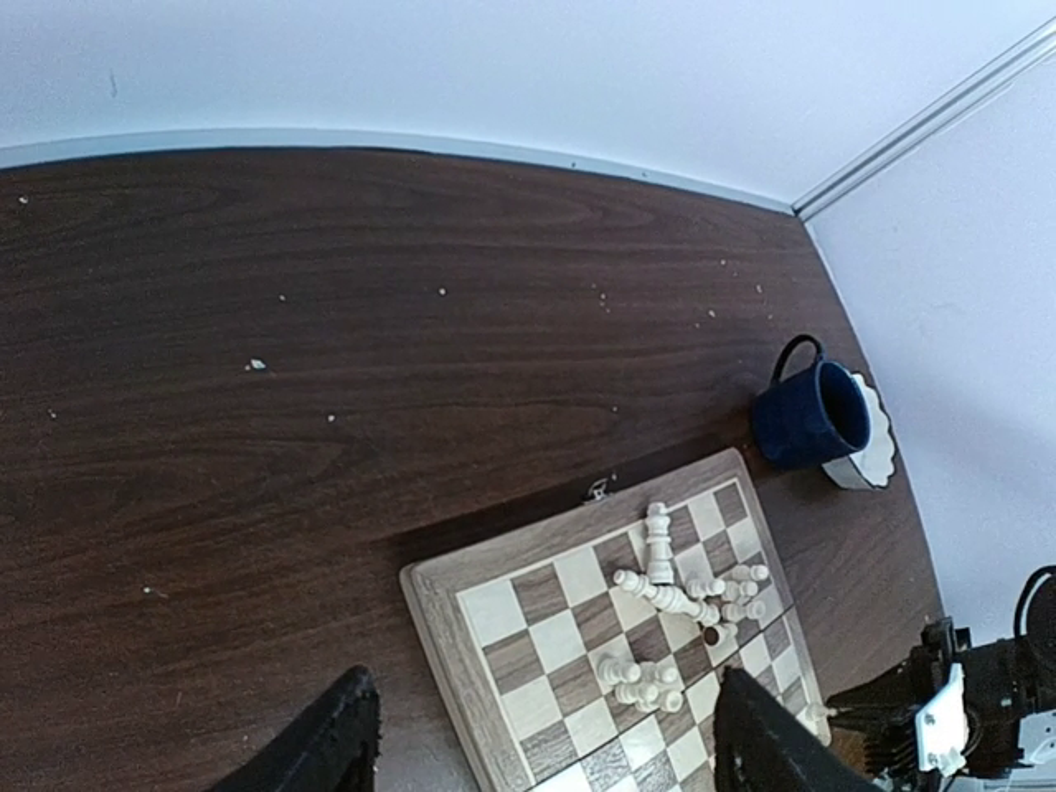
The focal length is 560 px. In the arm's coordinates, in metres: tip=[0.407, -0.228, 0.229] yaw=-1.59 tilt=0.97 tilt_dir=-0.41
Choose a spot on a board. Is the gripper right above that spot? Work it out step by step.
Board: at (518, 611)
Going straight down, the gripper lands at: (349, 664)
Gap right in the image ≈ 0.089 m
Gap up in the image ≈ 0.037 m
Image right, in the arm's axes = (cos(yaw), sin(yaw)) = (cos(-1.59), sin(-1.59)) = (-0.019, -1.000)
Image up, in the arm's axes = (-sin(yaw), cos(yaw)) = (1.000, -0.019)
Move = gap right · image right + gap up · image up = 0.089 · (-0.019, -1.000) + 0.037 · (1.000, -0.019) = (0.035, -0.090) m
Target = tip + move = (0.407, -0.228) + (0.035, -0.090) = (0.442, -0.318) m
Distance to move = √(0.035² + (-0.090)²) = 0.097 m
Lined up (within 0.02 m)? 0.097 ≥ 0.02, so no
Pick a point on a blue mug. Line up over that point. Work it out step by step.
Blue mug: at (812, 416)
Going straight down, the gripper lands at: (349, 664)
Gap right in the image ≈ 0.335 m
Gap up in the image ≈ 0.193 m
Image right, in the arm's axes = (cos(yaw), sin(yaw)) = (cos(-1.59), sin(-1.59)) = (-0.019, -1.000)
Image up, in the arm's axes = (-sin(yaw), cos(yaw)) = (1.000, -0.019)
Move = gap right · image right + gap up · image up = 0.335 · (-0.019, -1.000) + 0.193 · (1.000, -0.019) = (0.187, -0.339) m
Target = tip + move = (0.407, -0.228) + (0.187, -0.339) = (0.594, -0.567) m
Distance to move = √(0.187² + (-0.339)²) = 0.387 m
Already lined up (within 0.02 m)? 0.387 ≥ 0.02, so no
